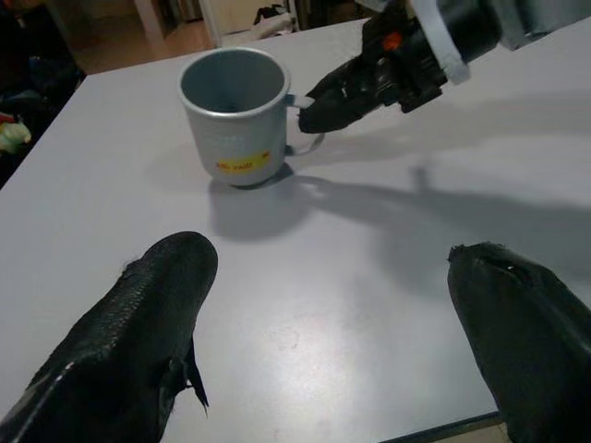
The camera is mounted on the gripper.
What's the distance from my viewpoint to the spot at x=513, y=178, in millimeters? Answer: 302 mm.
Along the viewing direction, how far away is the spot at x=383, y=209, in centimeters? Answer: 29.8 cm.
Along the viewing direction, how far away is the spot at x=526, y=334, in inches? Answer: 2.7 in.
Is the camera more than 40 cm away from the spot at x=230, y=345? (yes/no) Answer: No.
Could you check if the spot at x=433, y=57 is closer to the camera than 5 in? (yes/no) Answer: No.
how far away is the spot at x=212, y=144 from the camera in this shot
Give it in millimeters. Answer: 291 mm.
